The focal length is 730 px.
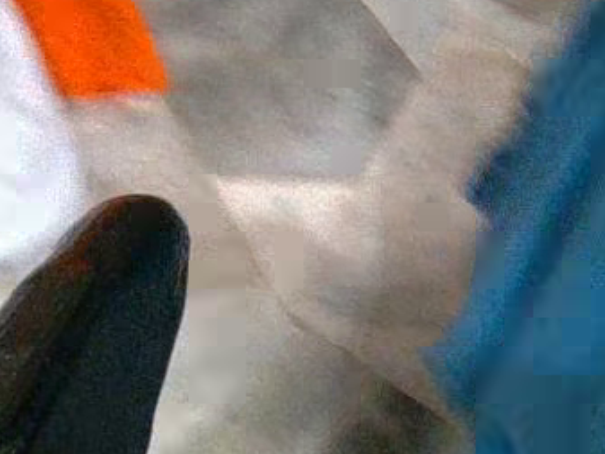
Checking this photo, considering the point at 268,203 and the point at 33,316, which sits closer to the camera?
the point at 33,316

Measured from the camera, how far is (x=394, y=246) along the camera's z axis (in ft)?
2.71

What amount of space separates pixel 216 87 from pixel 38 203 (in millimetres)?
261

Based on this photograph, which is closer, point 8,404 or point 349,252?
point 8,404

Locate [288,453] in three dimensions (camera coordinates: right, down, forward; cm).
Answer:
(-1.3, 22.0, 71.4)

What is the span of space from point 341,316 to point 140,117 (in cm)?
36.9

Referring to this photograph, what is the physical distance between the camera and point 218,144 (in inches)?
35.56

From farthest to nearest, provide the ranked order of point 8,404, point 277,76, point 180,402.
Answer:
point 277,76 → point 180,402 → point 8,404

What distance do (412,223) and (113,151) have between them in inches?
14.76

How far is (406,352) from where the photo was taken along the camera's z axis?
76.4 cm

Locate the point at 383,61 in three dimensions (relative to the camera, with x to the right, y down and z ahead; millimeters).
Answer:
(108, -220, 952)

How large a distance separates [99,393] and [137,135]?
0.87 meters

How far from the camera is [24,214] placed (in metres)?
0.85

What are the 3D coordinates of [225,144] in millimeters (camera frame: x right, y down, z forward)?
(-94, -102, 903)

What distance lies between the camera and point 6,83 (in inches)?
28.66

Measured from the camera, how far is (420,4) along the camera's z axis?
1000 mm

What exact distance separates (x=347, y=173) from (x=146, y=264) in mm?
794

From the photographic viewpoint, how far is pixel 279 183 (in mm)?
871

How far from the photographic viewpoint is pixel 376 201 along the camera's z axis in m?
0.85

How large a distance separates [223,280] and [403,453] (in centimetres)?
26.8

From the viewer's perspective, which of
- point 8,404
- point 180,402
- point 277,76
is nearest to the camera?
point 8,404

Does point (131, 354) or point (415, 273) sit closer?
point (131, 354)

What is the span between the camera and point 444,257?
819mm
